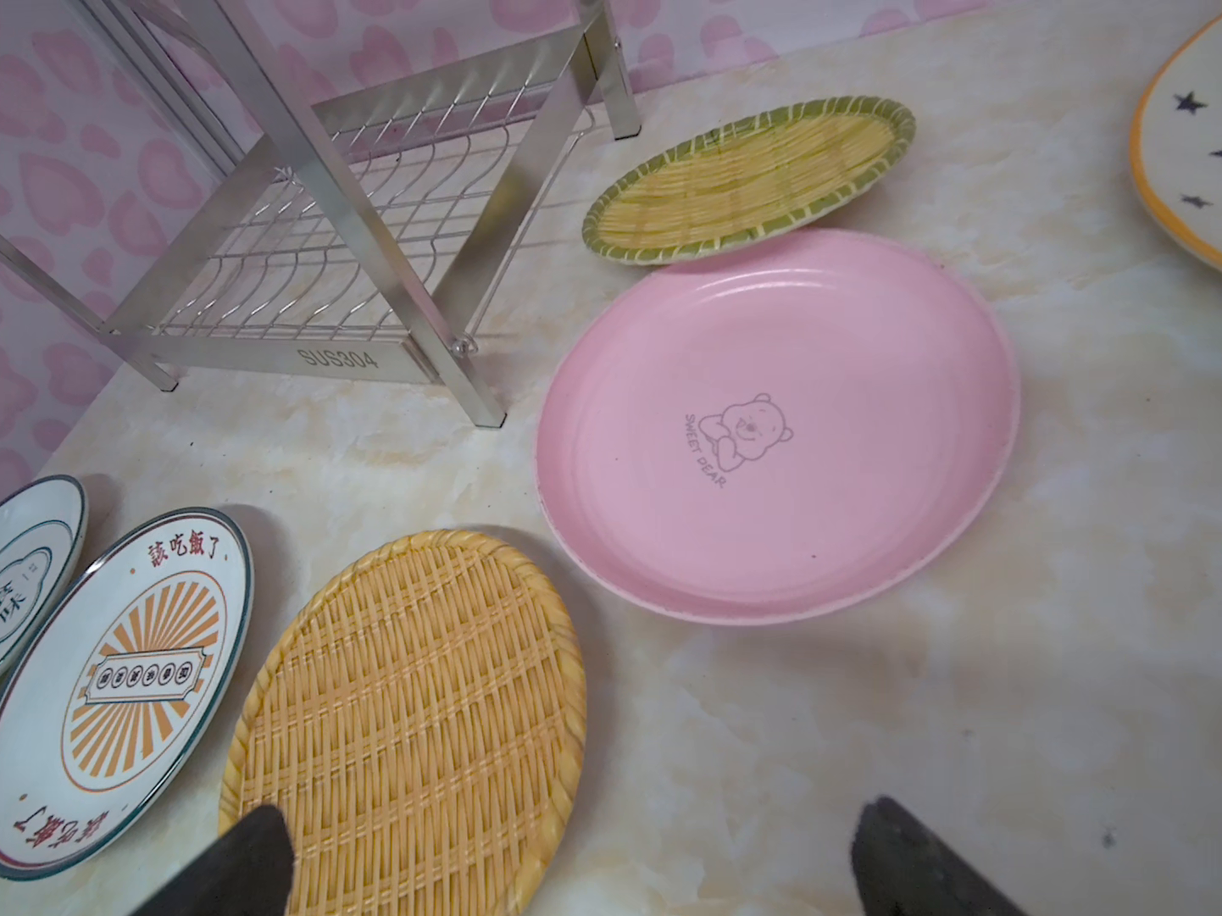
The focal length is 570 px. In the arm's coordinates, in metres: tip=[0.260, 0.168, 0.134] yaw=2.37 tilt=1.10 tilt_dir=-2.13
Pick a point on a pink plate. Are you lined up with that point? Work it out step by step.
Pink plate: at (780, 421)
Going straight down, the gripper lands at: (713, 880)
Error right in the image ~ 0.054 m
Error up in the image ~ 0.171 m
Image right, in the arm's axes = (cos(yaw), sin(yaw)) = (cos(2.37), sin(2.37)) = (-0.717, 0.697)
Image up, in the arm's axes = (-sin(yaw), cos(yaw)) = (-0.697, -0.717)
Move = error right * image right + error up * image up = 0.054 * (-0.717, 0.697) + 0.171 * (-0.697, -0.717) = (-0.158, -0.085) m
Target = tip + move = (0.260, 0.168) + (-0.158, -0.085) = (0.102, 0.083) m
Distance to move = sqrt((-0.158)**2 + (-0.085)**2) = 0.179 m
Lined up (within 0.02 m)? 0.179 >= 0.02, so no
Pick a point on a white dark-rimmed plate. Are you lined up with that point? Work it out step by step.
White dark-rimmed plate: at (113, 693)
Going straight down, the gripper lands at: (713, 880)
Error right in the image ~ -0.351 m
Error up in the image ~ 0.093 m
Image right, in the arm's axes = (cos(yaw), sin(yaw)) = (cos(2.37), sin(2.37)) = (-0.717, 0.697)
Image up, in the arm's axes = (-sin(yaw), cos(yaw)) = (-0.697, -0.717)
Move = error right * image right + error up * image up = -0.351 * (-0.717, 0.697) + 0.093 * (-0.697, -0.717) = (0.187, -0.311) m
Target = tip + move = (0.260, 0.168) + (0.187, -0.311) = (0.447, -0.143) m
Distance to move = sqrt(0.187**2 + (-0.311)**2) = 0.363 m
Lined up (within 0.02 m)? 0.363 >= 0.02, so no
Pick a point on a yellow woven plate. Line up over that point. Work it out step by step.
Yellow woven plate: at (413, 718)
Going straight down, the gripper lands at: (713, 880)
Error right in the image ~ -0.126 m
Error up in the image ~ 0.059 m
Image right, in the arm's axes = (cos(yaw), sin(yaw)) = (cos(2.37), sin(2.37)) = (-0.717, 0.697)
Image up, in the arm's axes = (-sin(yaw), cos(yaw)) = (-0.697, -0.717)
Move = error right * image right + error up * image up = -0.126 * (-0.717, 0.697) + 0.059 * (-0.697, -0.717) = (0.049, -0.130) m
Target = tip + move = (0.260, 0.168) + (0.049, -0.130) = (0.309, 0.038) m
Distance to move = sqrt(0.049**2 + (-0.130)**2) = 0.139 m
Lined up to begin with (within 0.02 m)? 0.139 >= 0.02, so no
